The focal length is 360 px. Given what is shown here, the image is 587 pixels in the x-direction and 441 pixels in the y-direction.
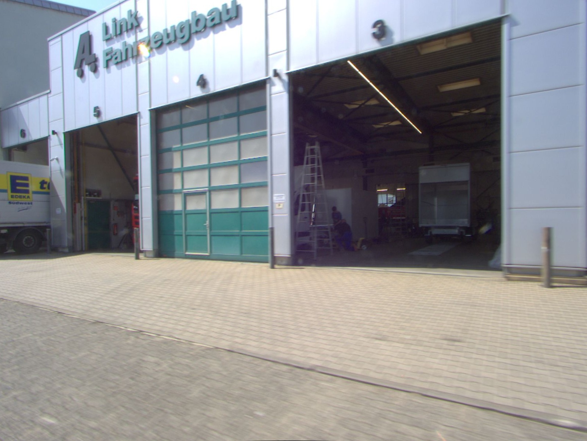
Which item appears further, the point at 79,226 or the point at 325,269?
the point at 79,226

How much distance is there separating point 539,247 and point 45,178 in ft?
57.6

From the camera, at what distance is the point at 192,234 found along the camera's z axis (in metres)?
11.3

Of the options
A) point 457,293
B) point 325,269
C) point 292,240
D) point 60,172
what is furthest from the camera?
point 60,172

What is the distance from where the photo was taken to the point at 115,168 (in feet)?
57.4

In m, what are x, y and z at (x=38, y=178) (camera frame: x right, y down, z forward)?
(-10.73, -1.72, 15.06)

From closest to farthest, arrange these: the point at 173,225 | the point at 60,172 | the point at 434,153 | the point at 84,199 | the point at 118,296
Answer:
the point at 118,296 < the point at 173,225 < the point at 60,172 < the point at 84,199 < the point at 434,153

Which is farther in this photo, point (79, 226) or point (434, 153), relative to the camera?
point (434, 153)

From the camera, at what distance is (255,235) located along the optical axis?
10.1 metres

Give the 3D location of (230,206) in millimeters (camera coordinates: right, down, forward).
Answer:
(-1821, -385, 10482)

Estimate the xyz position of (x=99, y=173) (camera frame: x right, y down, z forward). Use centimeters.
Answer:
(-910, -211, 1679)

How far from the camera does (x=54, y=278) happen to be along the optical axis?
8.54 m

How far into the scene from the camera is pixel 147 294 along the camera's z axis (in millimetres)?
6671

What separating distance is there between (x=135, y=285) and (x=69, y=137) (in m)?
10.4

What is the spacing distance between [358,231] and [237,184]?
32.8 ft

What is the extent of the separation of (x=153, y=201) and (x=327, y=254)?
6070 mm

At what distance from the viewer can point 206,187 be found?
36.1 feet

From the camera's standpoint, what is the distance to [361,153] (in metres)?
30.0

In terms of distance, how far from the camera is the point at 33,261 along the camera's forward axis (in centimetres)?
1184

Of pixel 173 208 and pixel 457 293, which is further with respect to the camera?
pixel 173 208

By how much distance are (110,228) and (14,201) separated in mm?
3868

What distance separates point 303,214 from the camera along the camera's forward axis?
13.2 meters

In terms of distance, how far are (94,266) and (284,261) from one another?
18.1ft
